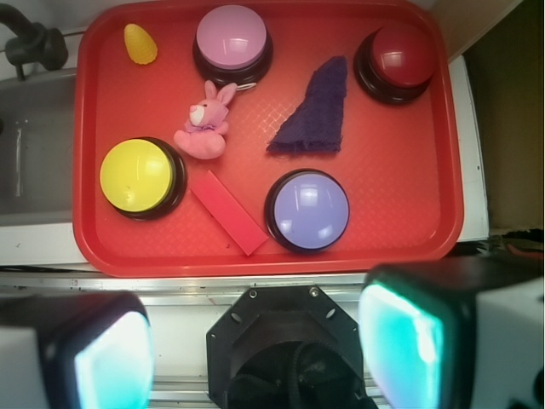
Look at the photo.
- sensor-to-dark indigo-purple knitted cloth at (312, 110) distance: 28.6 centimetres
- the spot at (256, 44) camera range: 27.9 centimetres
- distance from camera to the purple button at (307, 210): 26.4 centimetres
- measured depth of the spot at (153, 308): 28.4 centimetres
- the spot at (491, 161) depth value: 29.9 centimetres
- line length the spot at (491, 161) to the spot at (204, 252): 33.5 centimetres
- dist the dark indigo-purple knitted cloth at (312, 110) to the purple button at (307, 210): 10.5 centimetres
